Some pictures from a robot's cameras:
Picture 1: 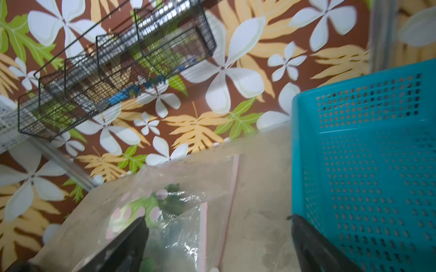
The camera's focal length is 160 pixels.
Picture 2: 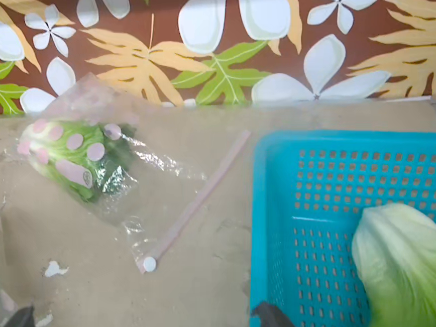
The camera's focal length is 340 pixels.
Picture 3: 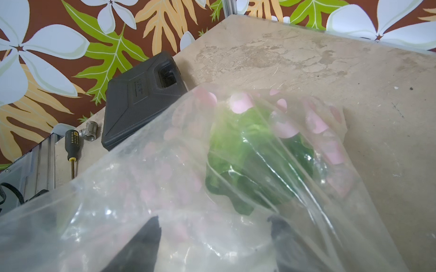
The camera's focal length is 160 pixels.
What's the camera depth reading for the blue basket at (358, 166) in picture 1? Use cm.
29.3

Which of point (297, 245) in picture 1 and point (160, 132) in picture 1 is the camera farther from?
point (160, 132) in picture 1

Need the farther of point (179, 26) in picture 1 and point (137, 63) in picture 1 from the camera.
point (137, 63) in picture 1

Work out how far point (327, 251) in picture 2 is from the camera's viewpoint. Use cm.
43.1

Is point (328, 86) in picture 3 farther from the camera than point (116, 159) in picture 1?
no

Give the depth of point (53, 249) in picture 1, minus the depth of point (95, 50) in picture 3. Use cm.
9.0

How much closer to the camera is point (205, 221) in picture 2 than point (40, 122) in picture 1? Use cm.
9.8

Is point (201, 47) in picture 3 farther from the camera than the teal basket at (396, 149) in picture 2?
yes

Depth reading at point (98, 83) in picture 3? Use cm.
48.4

